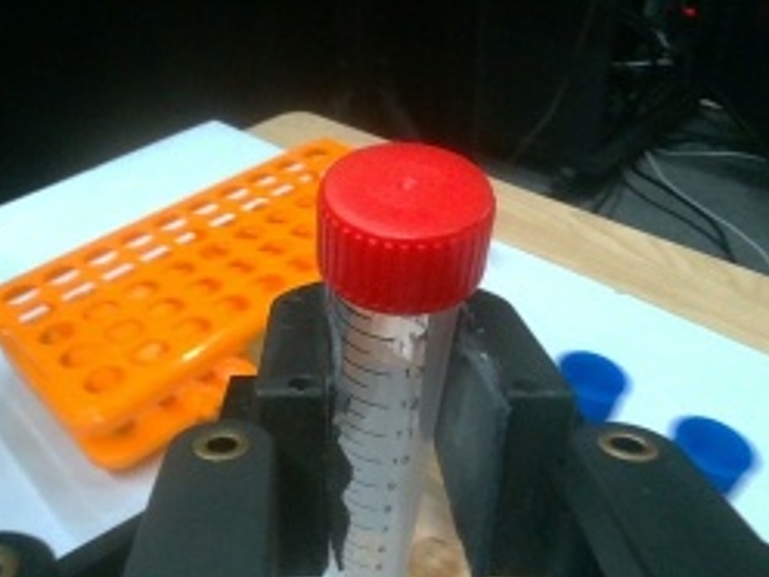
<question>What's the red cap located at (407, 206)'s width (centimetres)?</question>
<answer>1.6 cm</answer>
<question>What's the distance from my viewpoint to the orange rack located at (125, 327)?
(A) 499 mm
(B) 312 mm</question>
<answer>(B)</answer>
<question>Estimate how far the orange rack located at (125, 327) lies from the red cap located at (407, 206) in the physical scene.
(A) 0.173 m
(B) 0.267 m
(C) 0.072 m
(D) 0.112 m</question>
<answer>(B)</answer>
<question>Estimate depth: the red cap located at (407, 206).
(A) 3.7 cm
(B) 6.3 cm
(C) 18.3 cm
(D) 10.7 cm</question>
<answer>(B)</answer>
